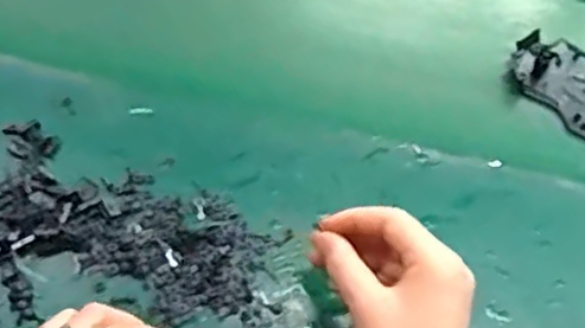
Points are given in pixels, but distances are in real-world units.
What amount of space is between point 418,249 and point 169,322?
6.28 inches

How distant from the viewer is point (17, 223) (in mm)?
490

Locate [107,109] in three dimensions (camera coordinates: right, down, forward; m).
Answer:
(-0.124, -0.037, 0.539)

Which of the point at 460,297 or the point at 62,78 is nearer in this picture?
the point at 460,297

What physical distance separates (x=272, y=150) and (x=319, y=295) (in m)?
0.107

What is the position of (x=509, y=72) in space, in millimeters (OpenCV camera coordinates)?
(166, -70, 584)

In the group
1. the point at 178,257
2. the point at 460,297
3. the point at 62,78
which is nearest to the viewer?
the point at 460,297

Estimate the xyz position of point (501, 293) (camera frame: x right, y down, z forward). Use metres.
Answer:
(0.135, 0.084, 0.492)

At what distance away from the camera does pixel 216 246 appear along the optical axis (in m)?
0.493

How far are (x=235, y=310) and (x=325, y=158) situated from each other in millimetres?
123

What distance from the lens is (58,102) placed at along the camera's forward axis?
0.535 meters

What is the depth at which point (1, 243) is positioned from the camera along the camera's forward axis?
18.98 inches

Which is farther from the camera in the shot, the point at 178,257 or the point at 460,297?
the point at 178,257

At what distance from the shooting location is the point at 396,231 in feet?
1.385

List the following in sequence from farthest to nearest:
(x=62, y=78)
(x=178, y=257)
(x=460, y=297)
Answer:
1. (x=62, y=78)
2. (x=178, y=257)
3. (x=460, y=297)

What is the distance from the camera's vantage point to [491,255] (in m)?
0.504

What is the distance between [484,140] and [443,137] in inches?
1.24

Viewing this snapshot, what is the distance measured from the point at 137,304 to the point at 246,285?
6.5 cm

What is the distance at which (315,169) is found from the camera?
0.527 m

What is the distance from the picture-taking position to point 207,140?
20.97 inches

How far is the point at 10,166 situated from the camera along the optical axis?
510 mm

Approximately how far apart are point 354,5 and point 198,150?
179mm
